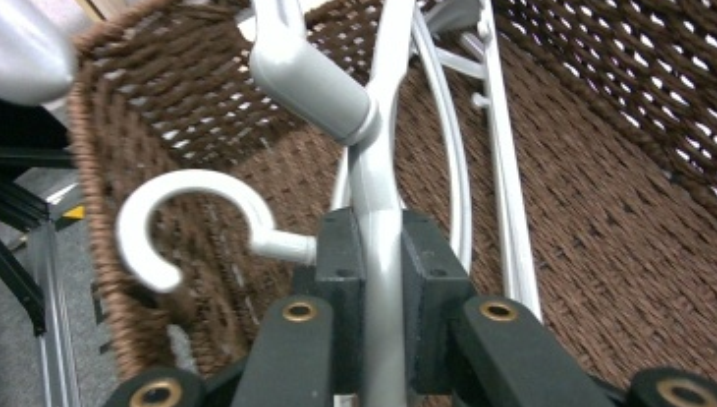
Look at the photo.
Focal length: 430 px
The depth of the surface at (305, 150) is 291 mm.
The image puts the surface at (238, 158) at a depth of 299 mm.
The distance of the white hook @ (134, 225) from the brown wicker basket @ (629, 234) is about 240 mm.
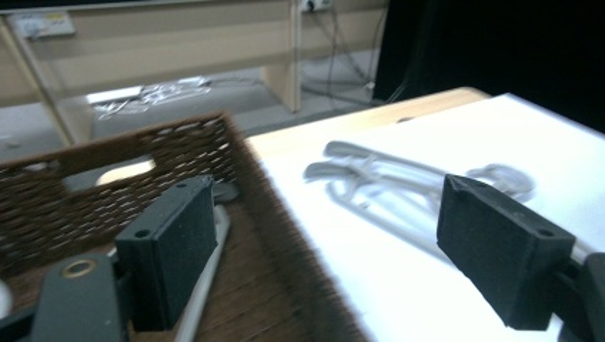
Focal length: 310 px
The depth of the surface at (404, 113) is 618 mm.
The image puts the surface at (507, 47) at a depth of 1065 mm.
The distance of the surface at (404, 113) from the surface at (196, 103) is about 1613 mm.
